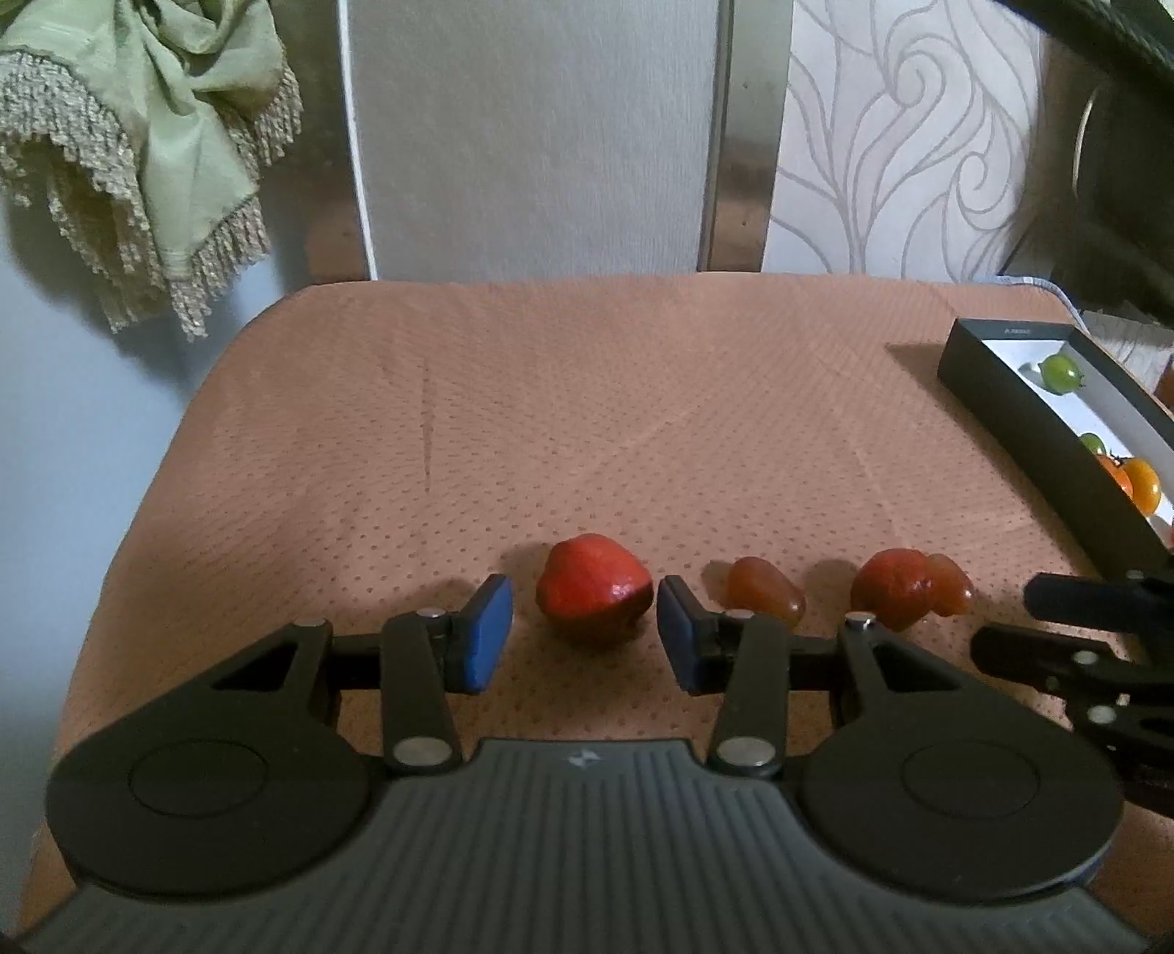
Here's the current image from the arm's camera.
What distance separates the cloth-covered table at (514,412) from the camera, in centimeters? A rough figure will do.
26 centimeters.

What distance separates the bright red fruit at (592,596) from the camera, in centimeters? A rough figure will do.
16 centimeters.

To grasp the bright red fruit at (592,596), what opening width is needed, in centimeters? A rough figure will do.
3 centimeters.

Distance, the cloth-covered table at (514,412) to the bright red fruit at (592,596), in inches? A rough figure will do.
5 inches.

